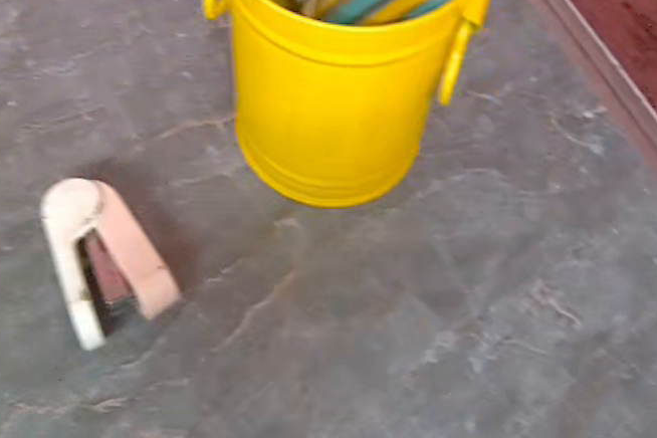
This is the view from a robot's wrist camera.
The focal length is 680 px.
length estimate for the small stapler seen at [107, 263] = 2.4 inches.
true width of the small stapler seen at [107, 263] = 1.5 inches.
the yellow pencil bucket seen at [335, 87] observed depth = 9.7 inches.
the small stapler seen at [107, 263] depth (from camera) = 11.1 inches.
